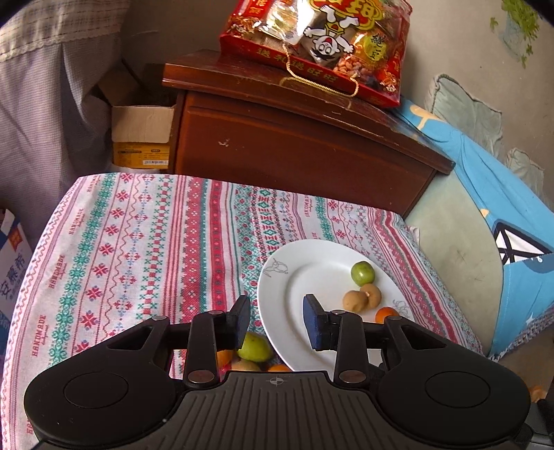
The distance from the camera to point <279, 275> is 27.3 cm.
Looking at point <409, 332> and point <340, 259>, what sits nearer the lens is point <409, 332>.
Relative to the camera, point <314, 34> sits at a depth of 37.3 cm.
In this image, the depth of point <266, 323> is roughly 22.1 cm.
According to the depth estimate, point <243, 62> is 39.6 cm from the camera.
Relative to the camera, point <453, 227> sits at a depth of 38.7 cm.
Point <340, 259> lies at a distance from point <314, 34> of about 41.6 cm.
